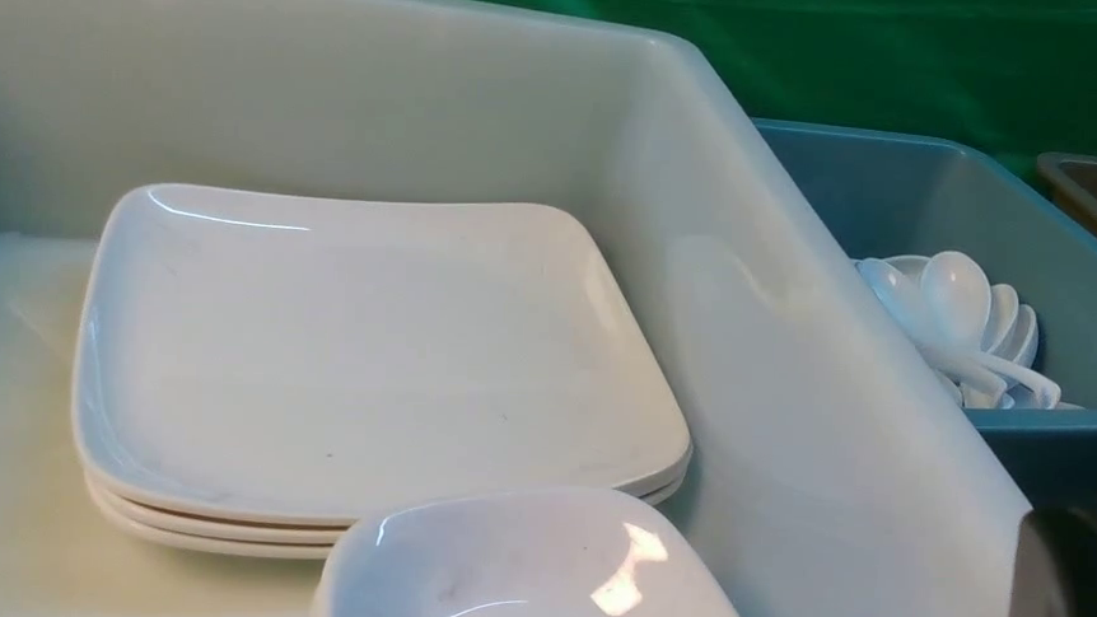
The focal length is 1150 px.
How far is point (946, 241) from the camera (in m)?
0.742
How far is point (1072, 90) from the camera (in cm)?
74.8
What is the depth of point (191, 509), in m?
0.385
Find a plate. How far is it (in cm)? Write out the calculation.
Location: (356, 359)
Opposite edges: (78, 346), (663, 379)
Size in pixels = √((663 − 78)² + (379 − 346)²) = 586 px
Actual size ≈ 23.3 cm
Distance = focal length × actual size ÷ size in pixels = 1150 × 23.3 ÷ 586 = 45.7 cm
